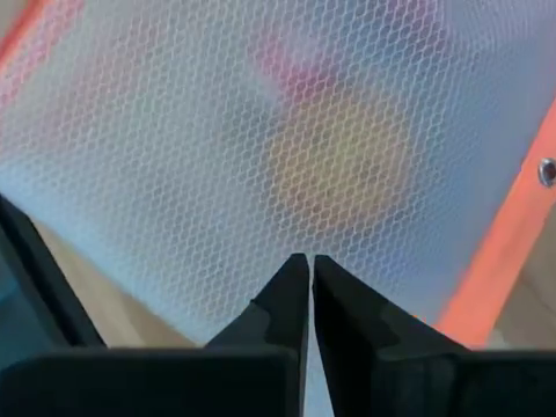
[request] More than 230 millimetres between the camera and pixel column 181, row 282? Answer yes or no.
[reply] no
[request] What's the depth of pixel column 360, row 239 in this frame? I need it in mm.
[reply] About 144 millimetres from the camera.
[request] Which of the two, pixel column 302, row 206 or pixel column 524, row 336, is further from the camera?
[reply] I think pixel column 524, row 336.
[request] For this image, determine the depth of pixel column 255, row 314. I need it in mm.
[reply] Looks like 68 millimetres.
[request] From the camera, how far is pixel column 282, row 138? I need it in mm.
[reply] 143 millimetres.
